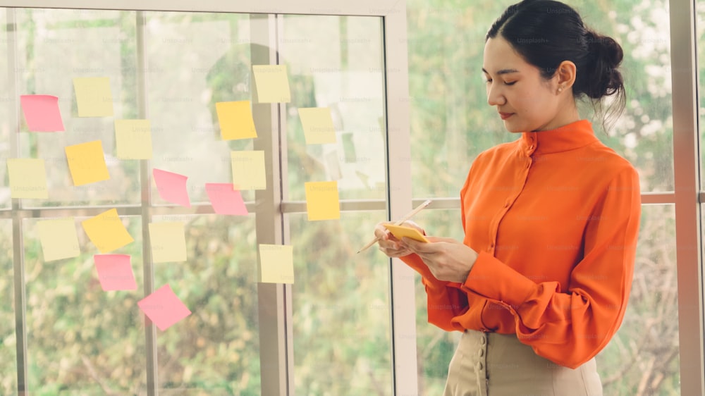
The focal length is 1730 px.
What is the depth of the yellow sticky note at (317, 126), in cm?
362.7
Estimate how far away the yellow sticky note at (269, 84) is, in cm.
360.1
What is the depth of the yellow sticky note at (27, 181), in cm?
353.8
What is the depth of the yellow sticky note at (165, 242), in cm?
359.1
